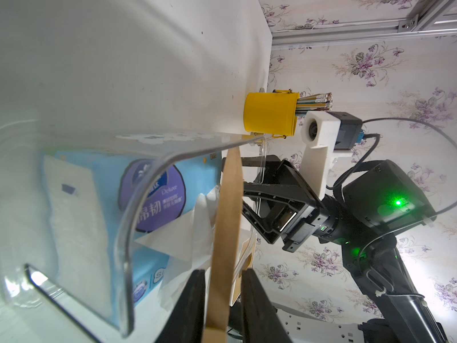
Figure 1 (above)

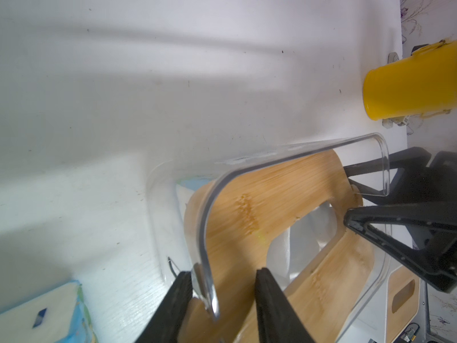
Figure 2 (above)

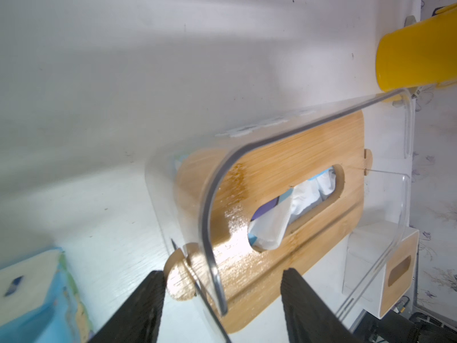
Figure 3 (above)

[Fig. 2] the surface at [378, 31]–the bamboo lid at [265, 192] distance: 19 inches
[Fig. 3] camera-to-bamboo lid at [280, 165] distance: 5 inches
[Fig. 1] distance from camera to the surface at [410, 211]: 9 inches
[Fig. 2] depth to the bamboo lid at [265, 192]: 4 inches
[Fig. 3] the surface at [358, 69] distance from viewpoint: 12 inches
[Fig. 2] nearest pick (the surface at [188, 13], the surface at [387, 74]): the surface at [188, 13]
